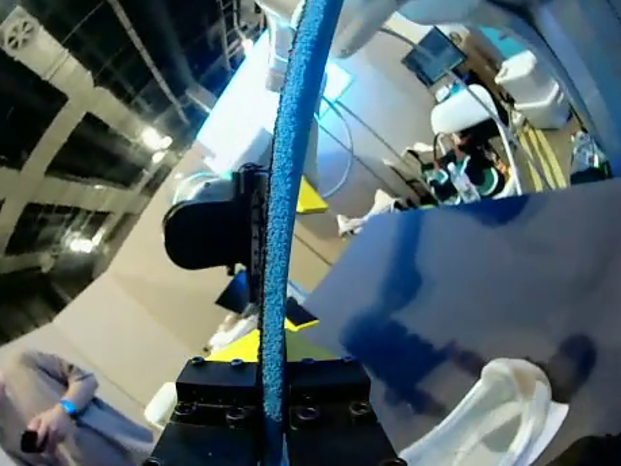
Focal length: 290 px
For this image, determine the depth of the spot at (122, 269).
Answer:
2.23 m
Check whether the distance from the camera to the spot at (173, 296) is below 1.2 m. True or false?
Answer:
false
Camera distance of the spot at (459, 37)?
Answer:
2.10 m
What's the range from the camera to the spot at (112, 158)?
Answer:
4.75 m
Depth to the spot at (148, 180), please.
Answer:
6.00 m
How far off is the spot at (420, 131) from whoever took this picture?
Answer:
2.26 m
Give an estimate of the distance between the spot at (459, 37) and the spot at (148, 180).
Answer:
6.74 m
